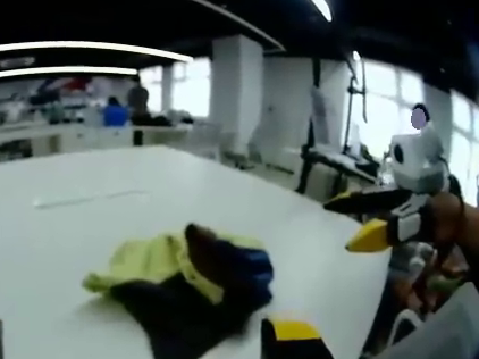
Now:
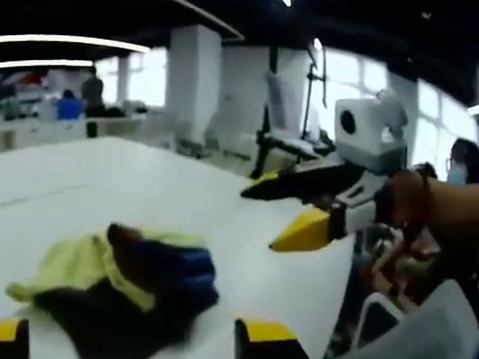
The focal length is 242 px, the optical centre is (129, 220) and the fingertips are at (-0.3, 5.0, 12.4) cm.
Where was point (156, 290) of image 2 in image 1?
[224, 285]
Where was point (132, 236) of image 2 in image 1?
[208, 236]
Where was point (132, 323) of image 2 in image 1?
[201, 314]
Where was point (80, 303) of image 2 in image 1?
[153, 295]
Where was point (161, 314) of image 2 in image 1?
[226, 307]
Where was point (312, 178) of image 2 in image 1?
[372, 198]
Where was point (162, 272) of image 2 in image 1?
[230, 269]
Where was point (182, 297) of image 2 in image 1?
[243, 294]
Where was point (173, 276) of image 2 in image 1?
[238, 274]
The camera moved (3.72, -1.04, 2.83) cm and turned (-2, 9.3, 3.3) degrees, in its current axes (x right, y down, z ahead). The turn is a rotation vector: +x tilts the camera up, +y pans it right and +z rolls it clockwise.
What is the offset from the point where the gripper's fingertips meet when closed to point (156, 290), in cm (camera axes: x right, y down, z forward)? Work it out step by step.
Same point in image 1: (224, 285)
Lens distortion: too large to triangulate
Estimated depth ≈ 20.7 cm
Right of the camera ≈ 2.4 cm
Down from the camera ≈ 6.2 cm
From the fingertips = (right, down, depth) − fingertips = (2.4, 6.2, 20.7) − (-0.3, 5.0, 12.4) = (2.7, 1.2, 8.3) cm
Between the fingers? no
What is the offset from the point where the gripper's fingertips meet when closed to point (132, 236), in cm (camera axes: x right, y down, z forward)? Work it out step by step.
Same point in image 1: (208, 236)
Lens distortion: too large to triangulate
Estimated depth ≈ 21.1 cm
Right of the camera = (x − centre x) × depth / focal length = (132 − 129) × 21.1 / 242 = 0.3 cm
Down from the camera = (y − centre y) × depth / focal length = (236 − 220) × 21.1 / 242 = 1.4 cm
From the fingertips = (right, down, depth) − fingertips = (0.3, 1.4, 21.1) − (-0.3, 5.0, 12.4) = (0.6, -3.6, 8.7) cm
Between the fingers? no
